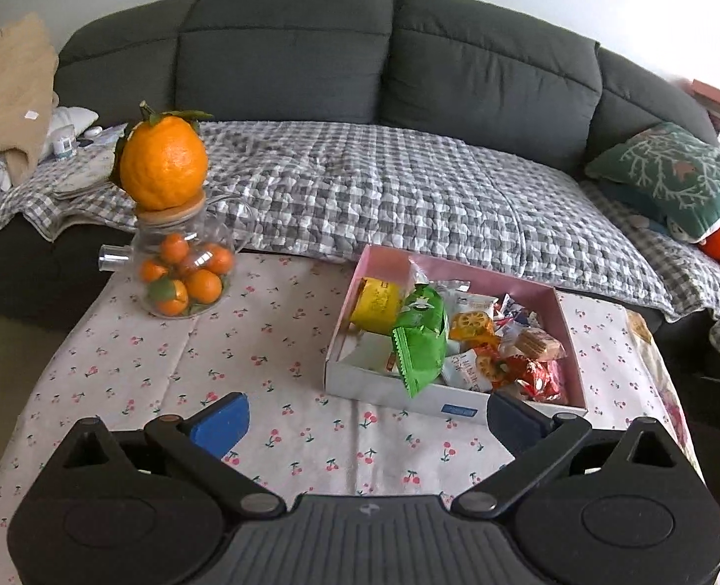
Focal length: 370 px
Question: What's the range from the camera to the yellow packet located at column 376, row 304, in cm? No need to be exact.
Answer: 41 centimetres

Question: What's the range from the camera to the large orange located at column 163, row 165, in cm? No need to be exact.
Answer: 30 centimetres

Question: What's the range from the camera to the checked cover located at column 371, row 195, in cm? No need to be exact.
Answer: 50 centimetres

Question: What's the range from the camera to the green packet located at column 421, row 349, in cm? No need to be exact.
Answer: 27 centimetres

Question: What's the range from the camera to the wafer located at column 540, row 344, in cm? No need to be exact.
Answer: 32 centimetres

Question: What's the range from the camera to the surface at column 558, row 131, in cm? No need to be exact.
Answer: 80 centimetres

